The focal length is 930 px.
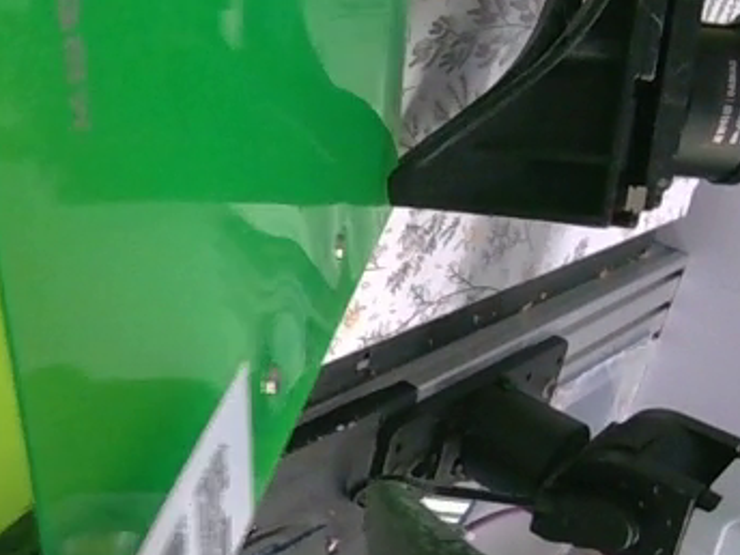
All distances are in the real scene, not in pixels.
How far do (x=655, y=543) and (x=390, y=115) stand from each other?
0.281 metres

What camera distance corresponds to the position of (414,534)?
111 mm

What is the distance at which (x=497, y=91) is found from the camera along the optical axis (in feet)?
1.176

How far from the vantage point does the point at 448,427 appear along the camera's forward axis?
0.550 m

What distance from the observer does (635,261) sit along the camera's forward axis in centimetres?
76.4

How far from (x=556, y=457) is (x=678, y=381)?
349 mm

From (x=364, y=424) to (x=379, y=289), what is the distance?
0.264ft

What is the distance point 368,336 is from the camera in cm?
46.3

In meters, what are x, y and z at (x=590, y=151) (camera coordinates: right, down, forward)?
(0.079, -0.045, 0.357)

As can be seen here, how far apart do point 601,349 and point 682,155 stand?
15.21 inches

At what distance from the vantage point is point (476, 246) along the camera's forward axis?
51.7cm

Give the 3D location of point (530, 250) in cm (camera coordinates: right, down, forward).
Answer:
(9.3, -1.4, 57.2)

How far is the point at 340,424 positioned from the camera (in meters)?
0.471

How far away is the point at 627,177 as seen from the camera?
361 mm

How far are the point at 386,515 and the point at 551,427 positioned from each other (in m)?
0.443

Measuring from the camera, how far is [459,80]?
1.444 feet

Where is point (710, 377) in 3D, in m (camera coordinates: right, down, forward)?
(0.287, 0.088, 0.827)

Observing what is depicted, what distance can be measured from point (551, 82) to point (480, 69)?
104 mm
